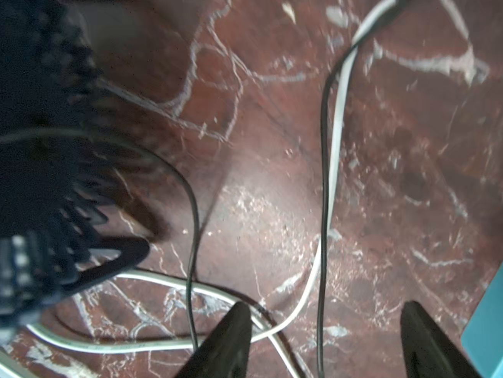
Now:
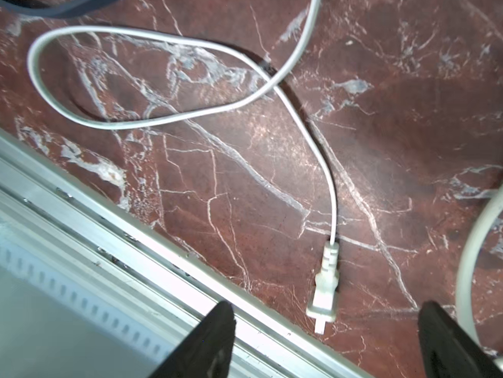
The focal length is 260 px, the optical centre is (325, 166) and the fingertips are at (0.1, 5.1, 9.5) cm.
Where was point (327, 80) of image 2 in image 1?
[313, 324]
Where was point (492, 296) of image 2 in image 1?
out of view
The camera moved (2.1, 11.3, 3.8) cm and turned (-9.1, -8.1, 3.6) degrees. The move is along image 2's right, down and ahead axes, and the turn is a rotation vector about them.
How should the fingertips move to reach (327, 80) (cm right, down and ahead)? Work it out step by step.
Same point in image 1: (313, 324)
Lens distortion: small, but non-square pixels can throw off triangulation
Depth ≈ 14.6 cm
Right of the camera ≈ 0.1 cm
Down from the camera ≈ -4.5 cm
Offset = (right, down, depth) − fingertips = (0.1, -4.5, 14.6) − (0.1, 5.1, 9.5) = (0.0, -9.6, 5.1) cm
Between the fingers? no
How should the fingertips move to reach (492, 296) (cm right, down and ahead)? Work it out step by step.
Same point in image 1: out of view, so can't triangulate
Depth ≈ 17.3 cm
Right of the camera ≈ 11.2 cm
Down from the camera ≈ 8.1 cm
Offset = (right, down, depth) − fingertips = (11.2, 8.1, 17.3) − (0.1, 5.1, 9.5) = (11.1, 3.0, 7.8) cm
Between the fingers? no
